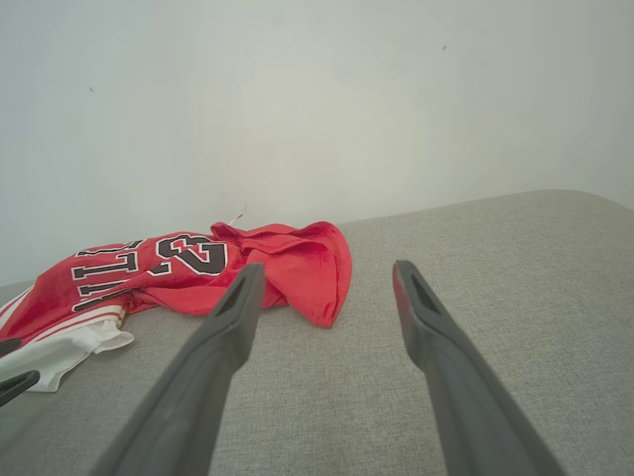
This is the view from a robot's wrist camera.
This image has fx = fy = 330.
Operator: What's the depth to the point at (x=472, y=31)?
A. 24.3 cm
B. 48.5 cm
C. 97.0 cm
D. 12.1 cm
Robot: B. 48.5 cm
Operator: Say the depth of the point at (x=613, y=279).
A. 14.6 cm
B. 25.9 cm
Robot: B. 25.9 cm
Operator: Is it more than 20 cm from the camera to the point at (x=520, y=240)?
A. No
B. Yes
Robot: B. Yes
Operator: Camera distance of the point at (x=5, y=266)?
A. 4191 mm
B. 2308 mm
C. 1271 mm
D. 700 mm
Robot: D. 700 mm
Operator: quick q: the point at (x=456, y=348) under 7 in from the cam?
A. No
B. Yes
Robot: B. Yes
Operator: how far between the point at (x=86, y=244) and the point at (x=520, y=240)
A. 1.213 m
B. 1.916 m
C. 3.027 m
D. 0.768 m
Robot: D. 0.768 m
